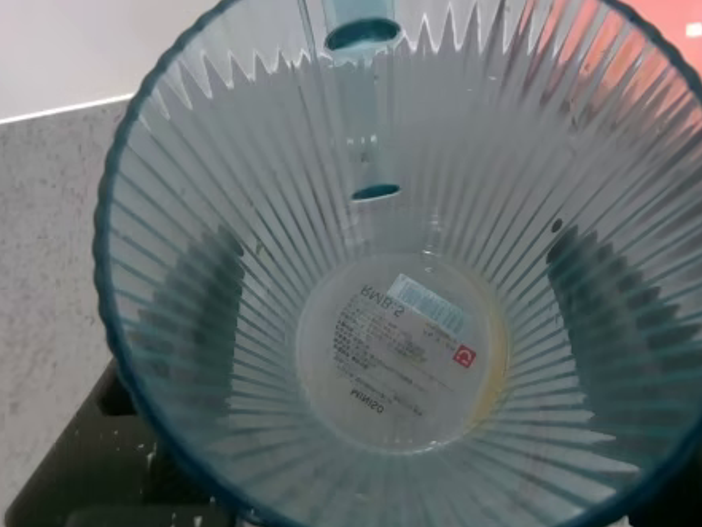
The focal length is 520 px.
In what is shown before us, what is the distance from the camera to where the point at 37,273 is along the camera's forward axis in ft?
1.41

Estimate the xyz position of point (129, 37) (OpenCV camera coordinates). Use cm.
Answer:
(-18.2, -18.6, 42.2)

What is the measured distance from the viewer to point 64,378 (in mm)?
385

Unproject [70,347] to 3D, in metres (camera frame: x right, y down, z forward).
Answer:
(-0.216, 0.065, 0.394)

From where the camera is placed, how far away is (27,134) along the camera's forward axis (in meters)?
0.50

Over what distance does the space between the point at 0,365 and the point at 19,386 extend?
29 mm

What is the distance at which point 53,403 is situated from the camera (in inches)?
14.92

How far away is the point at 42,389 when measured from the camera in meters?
0.39

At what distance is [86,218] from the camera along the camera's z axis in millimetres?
441

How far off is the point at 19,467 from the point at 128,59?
335 millimetres

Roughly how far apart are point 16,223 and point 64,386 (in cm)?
17.1

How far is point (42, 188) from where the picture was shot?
468mm

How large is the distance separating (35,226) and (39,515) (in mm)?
461

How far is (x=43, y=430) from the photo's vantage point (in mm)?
372

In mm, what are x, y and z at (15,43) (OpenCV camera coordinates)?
(-281, -184, 428)

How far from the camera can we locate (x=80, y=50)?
433 millimetres
